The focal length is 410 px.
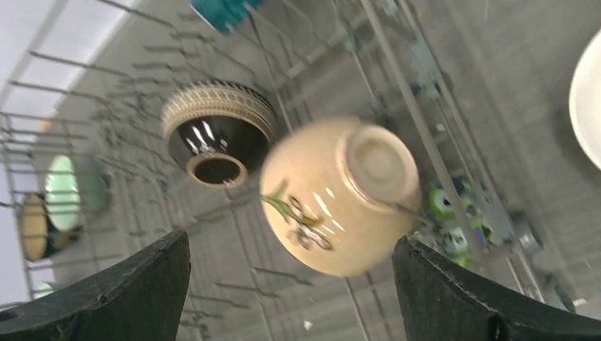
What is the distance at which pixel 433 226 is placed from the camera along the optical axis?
316mm

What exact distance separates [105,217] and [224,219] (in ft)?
0.95

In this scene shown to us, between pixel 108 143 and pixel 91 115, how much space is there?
9.7 cm

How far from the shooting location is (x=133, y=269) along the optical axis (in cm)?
10.2

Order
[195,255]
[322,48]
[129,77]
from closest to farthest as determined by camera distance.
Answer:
1. [322,48]
2. [195,255]
3. [129,77]

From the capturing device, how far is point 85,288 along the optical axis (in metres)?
0.09

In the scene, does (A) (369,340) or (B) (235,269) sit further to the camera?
(B) (235,269)

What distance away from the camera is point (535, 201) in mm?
298

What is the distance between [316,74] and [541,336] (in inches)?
15.02

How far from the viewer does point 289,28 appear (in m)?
0.44

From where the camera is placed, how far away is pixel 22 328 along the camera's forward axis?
6.1cm

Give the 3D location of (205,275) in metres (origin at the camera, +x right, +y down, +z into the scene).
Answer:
(-0.121, 0.135, 0.518)

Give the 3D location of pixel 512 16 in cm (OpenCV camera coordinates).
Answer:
(16.0, -11.6, 31.5)

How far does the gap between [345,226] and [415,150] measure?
135 mm

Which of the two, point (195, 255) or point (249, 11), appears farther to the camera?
point (195, 255)

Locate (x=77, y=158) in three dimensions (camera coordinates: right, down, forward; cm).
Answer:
(-35.5, -1.9, 65.0)

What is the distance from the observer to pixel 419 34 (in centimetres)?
27.3

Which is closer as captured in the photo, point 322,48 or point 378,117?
point 378,117

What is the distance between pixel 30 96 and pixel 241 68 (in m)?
0.53

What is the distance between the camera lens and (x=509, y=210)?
0.31 metres

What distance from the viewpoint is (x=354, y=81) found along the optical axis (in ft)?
1.29

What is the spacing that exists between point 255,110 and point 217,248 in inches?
8.18

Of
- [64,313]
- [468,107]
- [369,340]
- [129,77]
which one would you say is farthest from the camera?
[129,77]
